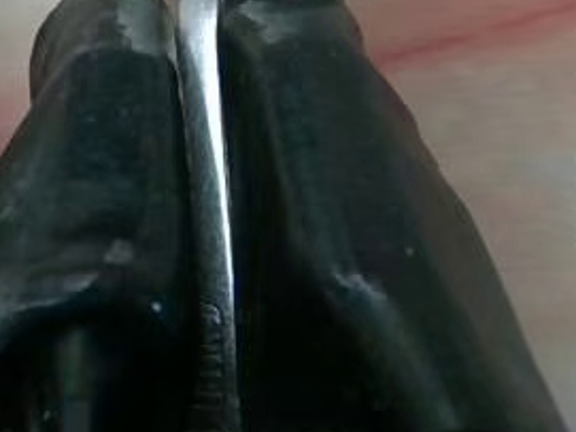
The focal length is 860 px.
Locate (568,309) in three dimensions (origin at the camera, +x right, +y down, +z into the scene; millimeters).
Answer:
(29, 9, 97)

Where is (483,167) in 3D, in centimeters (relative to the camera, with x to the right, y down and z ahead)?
(2.2, -0.6, 10.2)

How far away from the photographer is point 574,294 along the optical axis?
97mm

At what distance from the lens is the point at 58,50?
0.264 ft

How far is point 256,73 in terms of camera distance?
73 mm

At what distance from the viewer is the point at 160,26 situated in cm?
8.6

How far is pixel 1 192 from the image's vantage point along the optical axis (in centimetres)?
6.3

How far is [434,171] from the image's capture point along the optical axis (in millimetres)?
69

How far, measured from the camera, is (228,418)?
7.4cm

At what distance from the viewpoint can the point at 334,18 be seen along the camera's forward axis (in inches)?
3.22

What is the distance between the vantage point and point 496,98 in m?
0.10

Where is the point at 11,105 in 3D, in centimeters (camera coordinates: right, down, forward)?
(-3.5, -1.4, 10.5)
